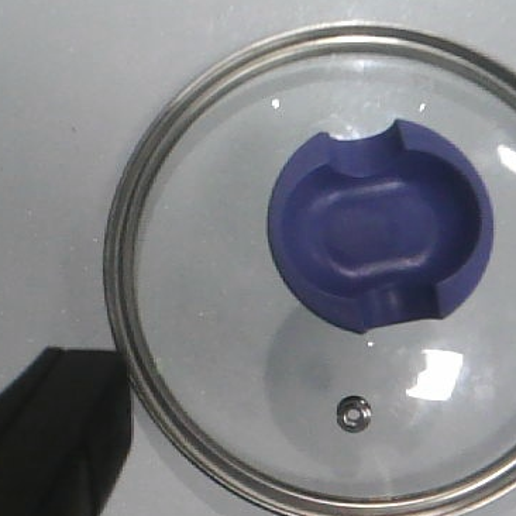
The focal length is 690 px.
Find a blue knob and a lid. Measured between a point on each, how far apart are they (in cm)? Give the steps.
Blue knob: at (379, 223), depth ≈ 19.3 cm
Lid: at (384, 138), depth ≈ 19.5 cm
Gap across the image ≈ 2.4 cm
Depth gap = 19.5 - 19.3 = 0.2 cm
Total distance = √(gap across the image² + depth gap²) = √(2.4² + 0.2²) = 2.4 cm
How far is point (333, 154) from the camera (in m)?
0.194
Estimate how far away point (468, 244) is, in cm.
18.6
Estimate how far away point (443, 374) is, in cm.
23.2
